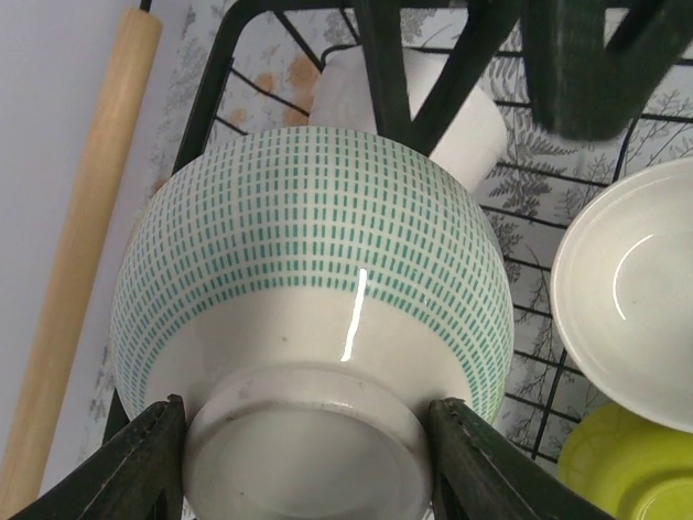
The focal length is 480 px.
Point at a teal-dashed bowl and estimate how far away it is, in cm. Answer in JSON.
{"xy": [313, 245], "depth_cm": 9.0}
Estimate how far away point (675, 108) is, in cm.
27.6
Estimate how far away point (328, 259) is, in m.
0.090
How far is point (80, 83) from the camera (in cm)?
38.6
